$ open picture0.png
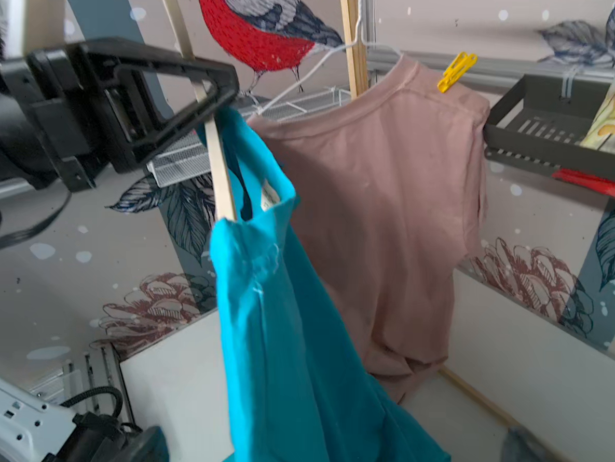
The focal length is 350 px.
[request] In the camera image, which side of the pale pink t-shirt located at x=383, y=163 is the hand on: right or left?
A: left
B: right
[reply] A
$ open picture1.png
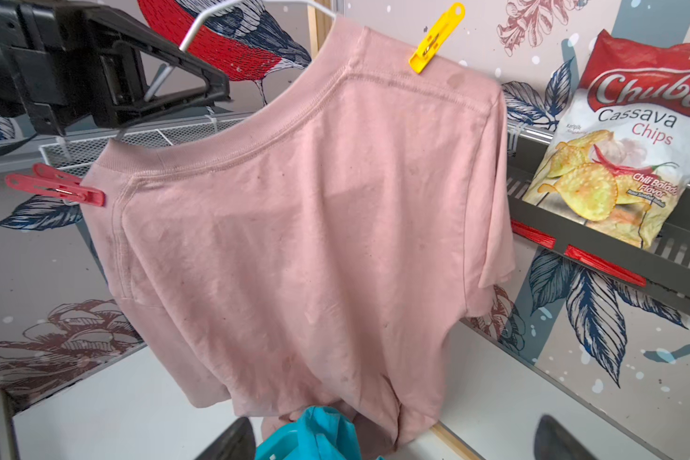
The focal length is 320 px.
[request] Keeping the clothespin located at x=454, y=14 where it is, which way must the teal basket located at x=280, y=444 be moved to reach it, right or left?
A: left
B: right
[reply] B
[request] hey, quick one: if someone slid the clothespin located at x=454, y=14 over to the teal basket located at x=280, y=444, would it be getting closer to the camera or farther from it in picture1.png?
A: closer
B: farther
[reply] B
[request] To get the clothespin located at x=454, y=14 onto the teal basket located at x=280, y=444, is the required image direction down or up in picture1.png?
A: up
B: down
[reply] B
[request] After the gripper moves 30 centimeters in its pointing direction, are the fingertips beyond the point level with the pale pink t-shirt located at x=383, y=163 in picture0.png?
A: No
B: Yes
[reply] A
